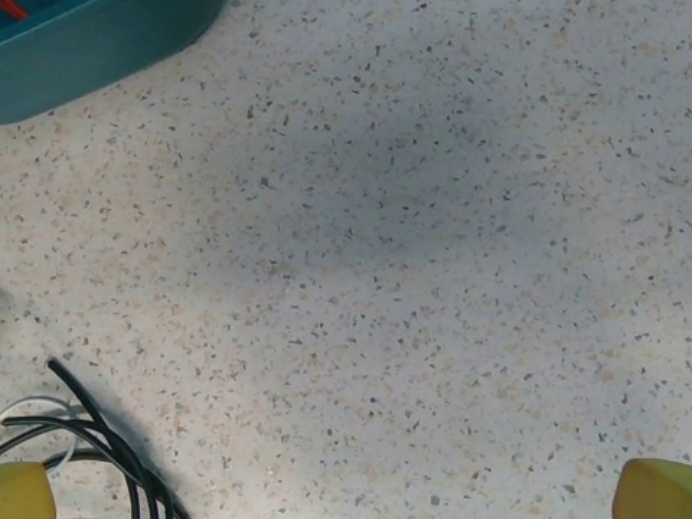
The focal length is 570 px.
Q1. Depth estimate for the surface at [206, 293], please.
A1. Along the camera's viewing axis, the surface at [206, 293] is 231 millimeters out.

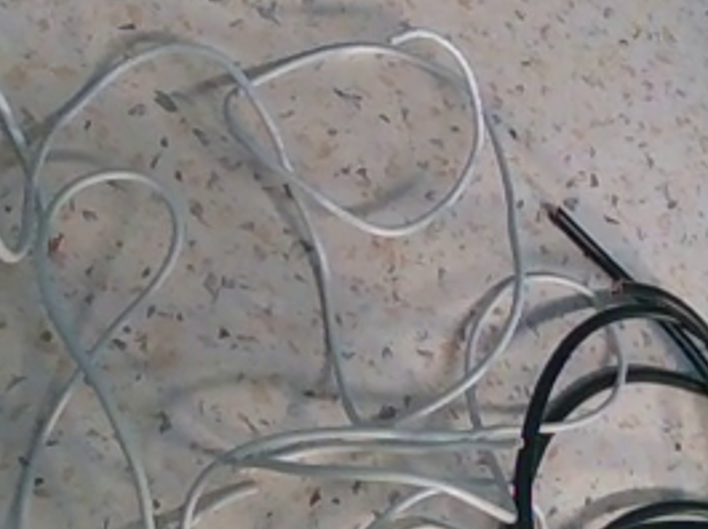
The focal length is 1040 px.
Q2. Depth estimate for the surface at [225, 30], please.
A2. Along the camera's viewing axis, the surface at [225, 30] is 209 millimeters out.

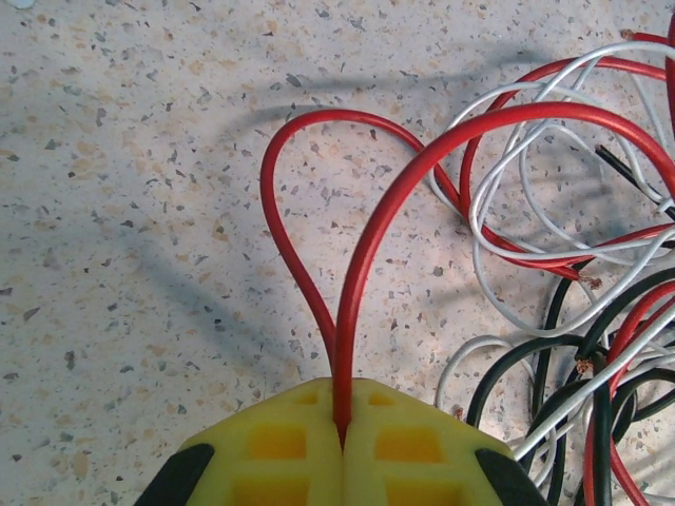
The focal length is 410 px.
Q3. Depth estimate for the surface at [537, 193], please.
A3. Along the camera's viewing axis, the surface at [537, 193] is 147 millimeters out.

